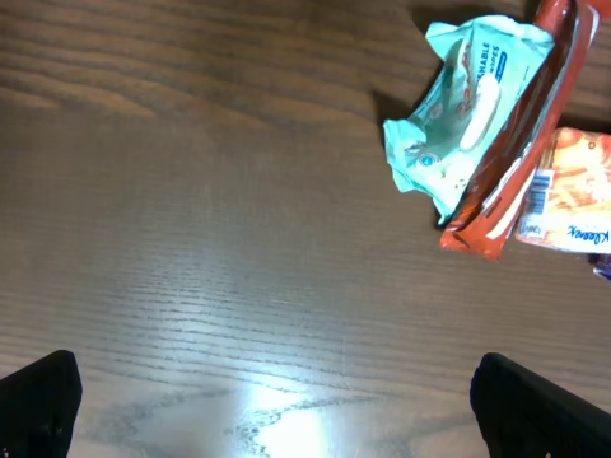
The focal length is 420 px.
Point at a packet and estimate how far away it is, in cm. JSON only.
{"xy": [579, 185], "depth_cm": 25.0}
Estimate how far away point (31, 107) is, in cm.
25.8
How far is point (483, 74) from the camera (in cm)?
22.7
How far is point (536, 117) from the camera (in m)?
0.237
